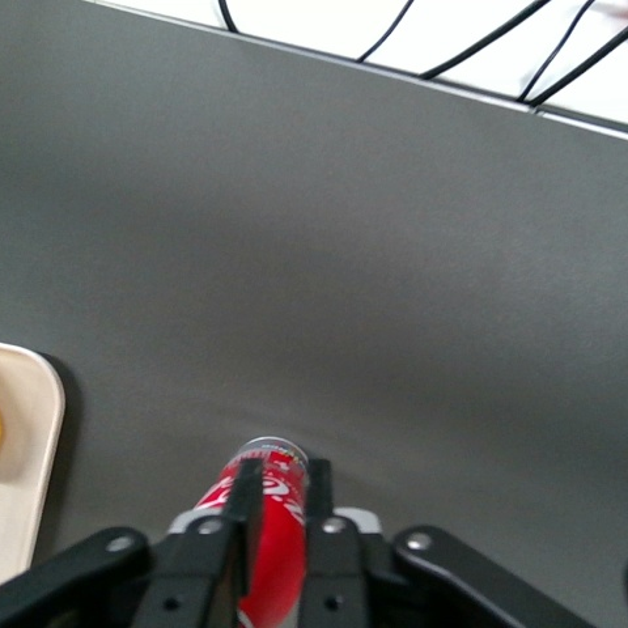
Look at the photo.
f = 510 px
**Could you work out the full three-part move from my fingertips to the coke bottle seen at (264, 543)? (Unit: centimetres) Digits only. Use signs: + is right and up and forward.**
[-0.4, -1.7, -0.3]

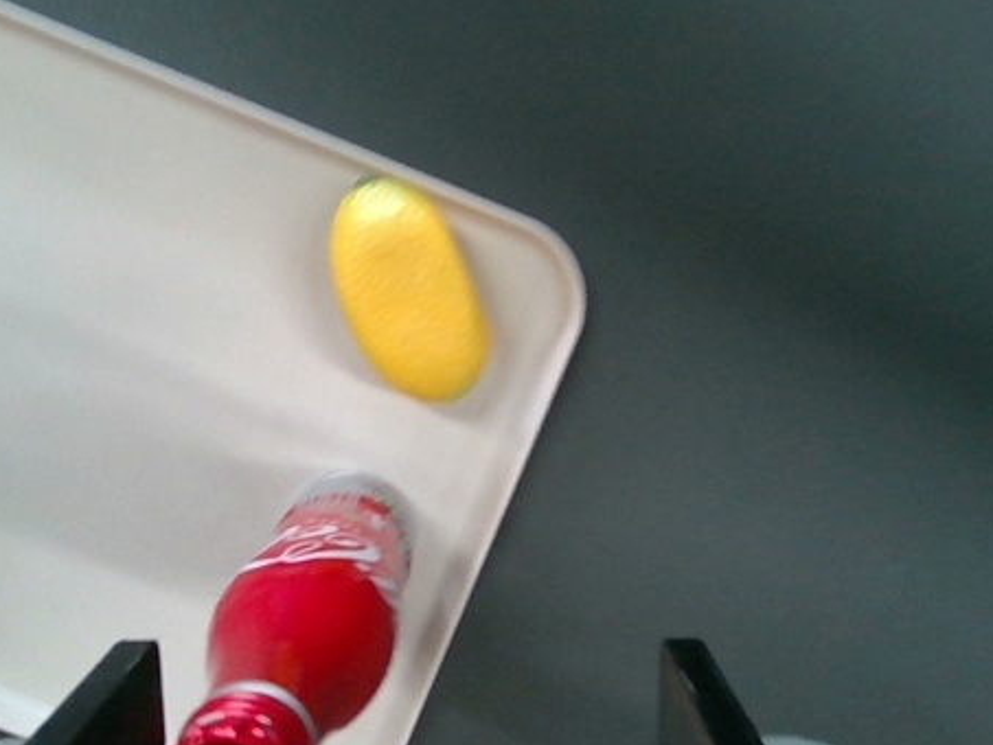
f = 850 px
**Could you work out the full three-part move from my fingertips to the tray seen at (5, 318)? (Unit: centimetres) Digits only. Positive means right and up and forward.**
[-17.2, +4.8, +18.9]

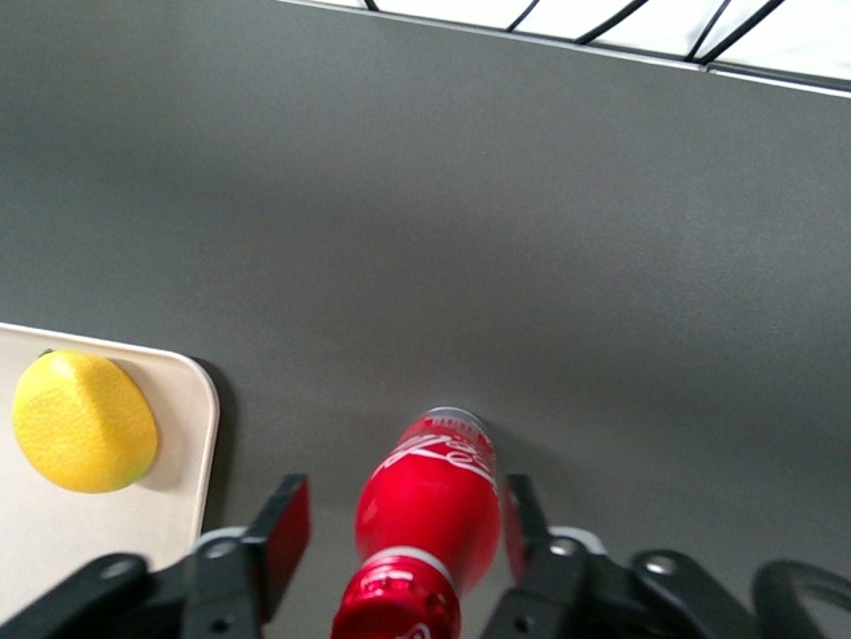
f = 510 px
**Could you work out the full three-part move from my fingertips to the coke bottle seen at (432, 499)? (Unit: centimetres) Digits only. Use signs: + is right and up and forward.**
[+1.0, -0.1, -0.1]

